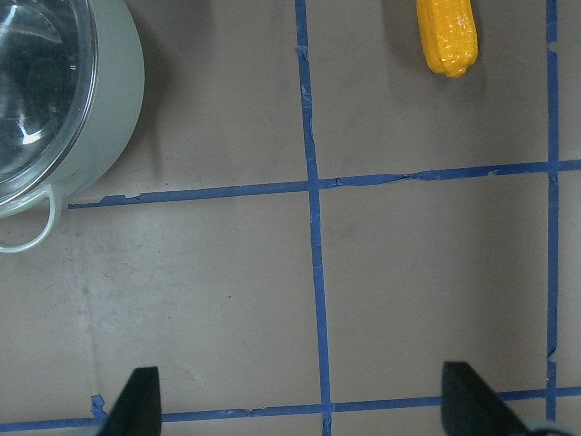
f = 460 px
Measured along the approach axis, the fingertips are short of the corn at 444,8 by 261 millimeters.
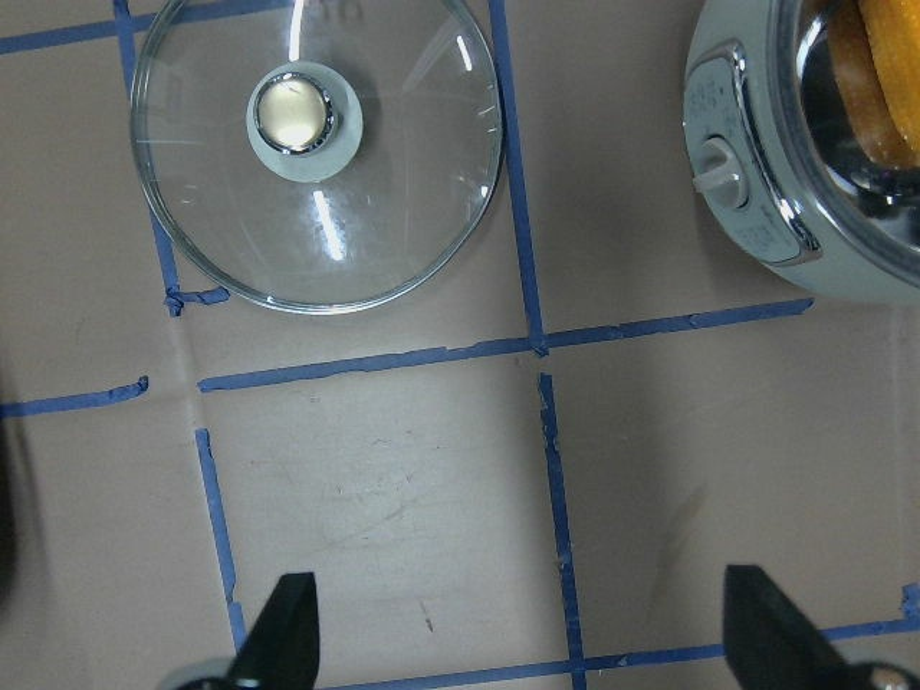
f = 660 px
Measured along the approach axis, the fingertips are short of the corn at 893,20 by 202 millimeters.
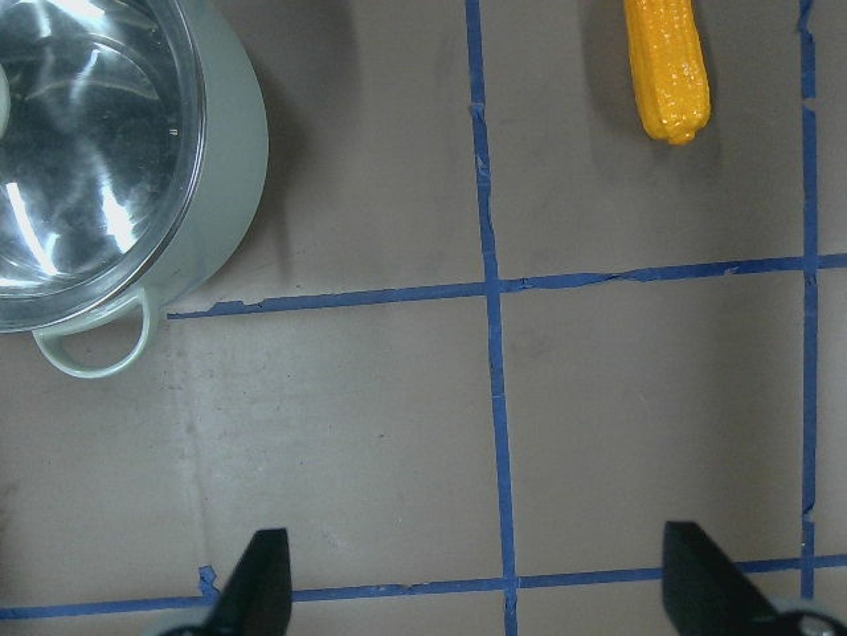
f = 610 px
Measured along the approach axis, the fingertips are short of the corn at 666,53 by 260 millimeters.
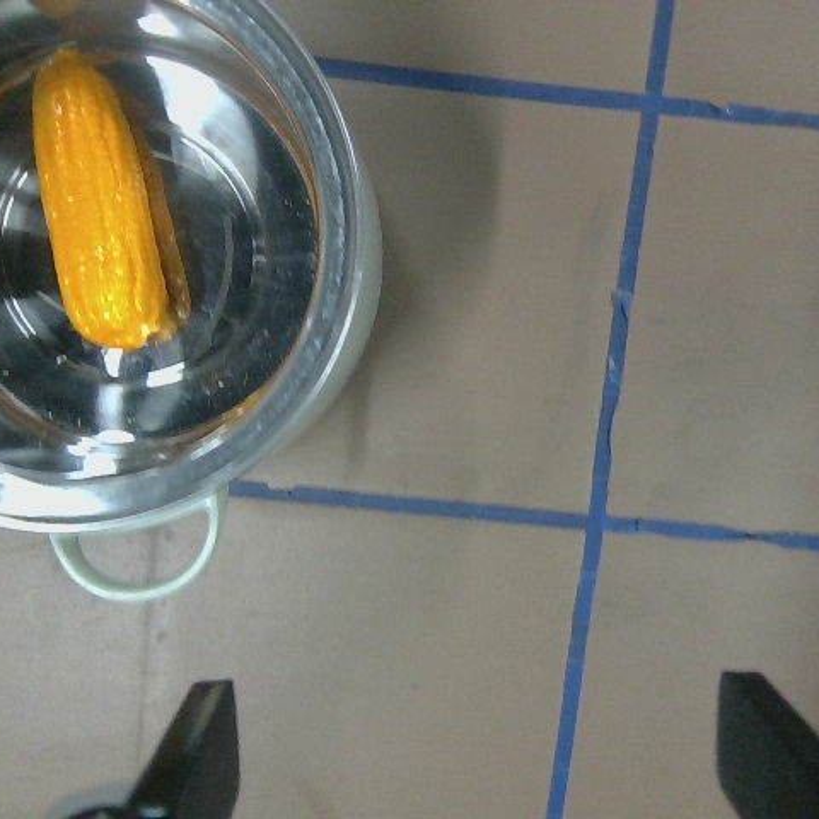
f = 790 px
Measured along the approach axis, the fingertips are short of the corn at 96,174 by 203 millimeters.
